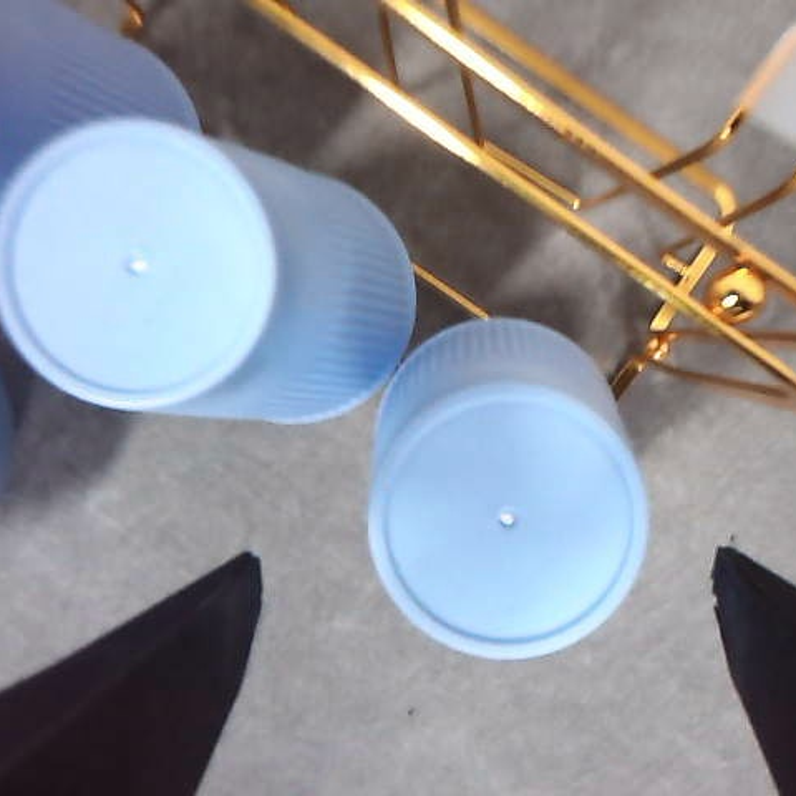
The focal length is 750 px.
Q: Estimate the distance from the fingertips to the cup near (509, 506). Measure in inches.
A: About 1.1 inches straight-line.
